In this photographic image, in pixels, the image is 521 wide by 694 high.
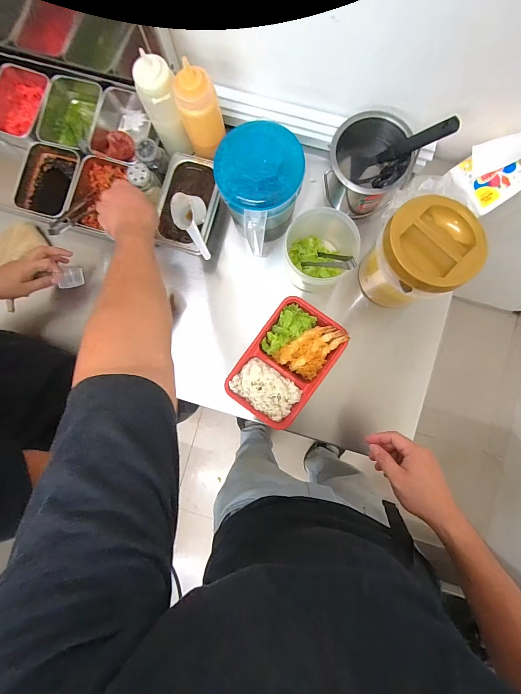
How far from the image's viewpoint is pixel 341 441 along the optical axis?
714 mm

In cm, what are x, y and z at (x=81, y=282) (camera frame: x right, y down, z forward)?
(-33.6, -12.2, 60.2)

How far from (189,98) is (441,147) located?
47.6cm

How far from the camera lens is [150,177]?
55.7cm

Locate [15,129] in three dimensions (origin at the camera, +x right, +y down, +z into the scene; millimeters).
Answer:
(-488, -433, 639)

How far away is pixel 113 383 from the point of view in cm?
27.1

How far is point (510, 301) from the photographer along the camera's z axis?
132.0 cm

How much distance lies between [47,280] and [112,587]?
573 mm

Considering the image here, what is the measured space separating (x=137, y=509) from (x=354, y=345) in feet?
1.969

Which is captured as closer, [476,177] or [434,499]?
[434,499]

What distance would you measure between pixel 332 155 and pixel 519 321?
1.264 m

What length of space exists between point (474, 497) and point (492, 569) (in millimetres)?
1221

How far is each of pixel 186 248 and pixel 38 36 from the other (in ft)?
1.664

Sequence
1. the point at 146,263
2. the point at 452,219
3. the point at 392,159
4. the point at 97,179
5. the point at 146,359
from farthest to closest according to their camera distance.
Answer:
the point at 97,179 → the point at 392,159 → the point at 452,219 → the point at 146,263 → the point at 146,359

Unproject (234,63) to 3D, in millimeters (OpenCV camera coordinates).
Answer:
(-46, -499, 564)

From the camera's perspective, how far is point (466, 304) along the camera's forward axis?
1467mm

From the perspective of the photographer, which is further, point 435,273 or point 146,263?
point 435,273

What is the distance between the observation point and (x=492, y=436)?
132.9 centimetres

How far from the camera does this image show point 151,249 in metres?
0.434

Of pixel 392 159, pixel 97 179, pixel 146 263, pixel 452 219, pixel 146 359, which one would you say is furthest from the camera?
pixel 97 179

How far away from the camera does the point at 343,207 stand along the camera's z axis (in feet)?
2.076

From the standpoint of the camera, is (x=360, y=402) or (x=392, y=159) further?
(x=360, y=402)

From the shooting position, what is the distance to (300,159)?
1.573 feet
